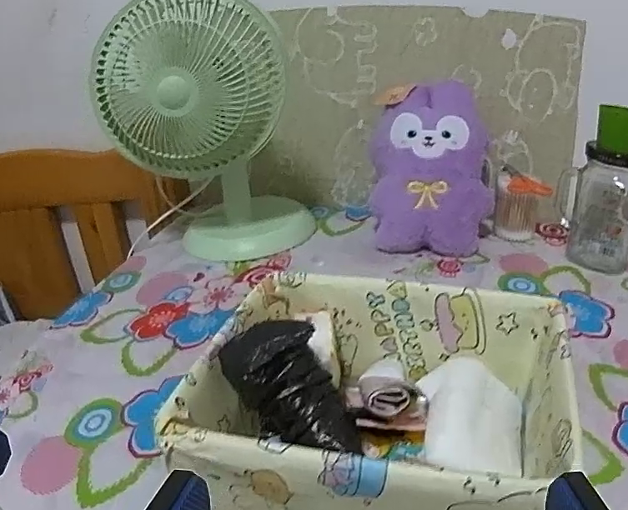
Depth of the spot at x=55, y=200 from the viewer?
a) 154.4 cm
b) 281.0 cm
c) 84.8 cm
Answer: c
Identify whichever of the spot at x=27, y=492 and the spot at x=465, y=102 lies farther from the camera.
a) the spot at x=27, y=492
b) the spot at x=465, y=102
Answer: b
I want to know how far the spot at x=82, y=119 is from the camera.
a) 79.4 cm
b) 41.5 cm
Answer: a
Is the spot at x=58, y=240 more than 200 cm from where the picture was taken?
a) Yes
b) No
Answer: b
Please give distance of the spot at x=465, y=102 from the spot at x=27, y=492.
a) 60.4 cm
b) 31.5 cm
Answer: a
What distance separates the spot at x=541, y=372 from the camera?
a) 12.4 cm
b) 27.1 cm
Answer: b
depth of the spot at x=65, y=354
a) 28.8 cm
b) 18.0 cm
c) 46.0 cm
d) 73.4 cm
Answer: c
